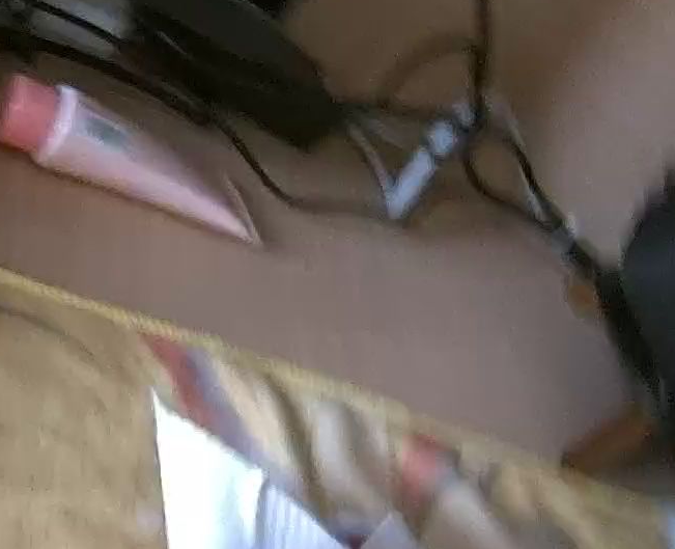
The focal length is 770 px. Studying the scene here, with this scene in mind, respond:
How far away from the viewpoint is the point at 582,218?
562mm

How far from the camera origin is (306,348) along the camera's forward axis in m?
0.318

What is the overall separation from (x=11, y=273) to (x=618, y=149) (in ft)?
1.422

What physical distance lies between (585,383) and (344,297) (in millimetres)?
220

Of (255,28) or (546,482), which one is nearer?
(255,28)

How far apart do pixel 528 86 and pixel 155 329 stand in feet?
1.052

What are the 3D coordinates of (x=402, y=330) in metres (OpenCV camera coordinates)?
(0.032, 0.027, 0.380)

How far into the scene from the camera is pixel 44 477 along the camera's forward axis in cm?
19.9

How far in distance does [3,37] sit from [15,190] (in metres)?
0.083

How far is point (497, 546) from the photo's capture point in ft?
1.040

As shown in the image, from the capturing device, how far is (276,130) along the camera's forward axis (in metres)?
0.413

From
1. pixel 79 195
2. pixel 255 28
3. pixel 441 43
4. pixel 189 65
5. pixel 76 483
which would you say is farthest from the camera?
pixel 441 43

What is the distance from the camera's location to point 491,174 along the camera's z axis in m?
0.468

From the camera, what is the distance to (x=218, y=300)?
29.9cm

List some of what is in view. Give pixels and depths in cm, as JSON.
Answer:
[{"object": "brown desk", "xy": [377, 279], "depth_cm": 39.2}, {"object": "pink tube", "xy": [119, 155], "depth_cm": 28.0}]

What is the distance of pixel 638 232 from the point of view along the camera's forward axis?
441mm

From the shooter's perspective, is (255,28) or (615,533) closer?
(255,28)

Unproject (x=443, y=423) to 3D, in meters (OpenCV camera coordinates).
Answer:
(0.050, 0.067, 0.351)
